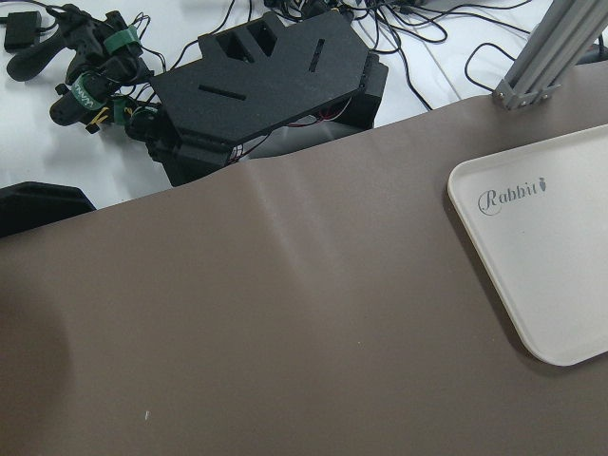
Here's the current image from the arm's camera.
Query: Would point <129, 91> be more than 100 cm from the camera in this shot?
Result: No.
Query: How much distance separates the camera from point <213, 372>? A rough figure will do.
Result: 38 cm.
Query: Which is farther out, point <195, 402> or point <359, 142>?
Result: Point <359, 142>.
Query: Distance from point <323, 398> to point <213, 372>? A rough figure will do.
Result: 10 cm.
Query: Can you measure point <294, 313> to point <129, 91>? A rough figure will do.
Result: 39 cm.
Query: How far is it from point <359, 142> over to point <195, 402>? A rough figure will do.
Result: 31 cm.
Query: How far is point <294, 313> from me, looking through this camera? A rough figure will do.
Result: 41 cm.
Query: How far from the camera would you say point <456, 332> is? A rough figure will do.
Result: 41 cm.
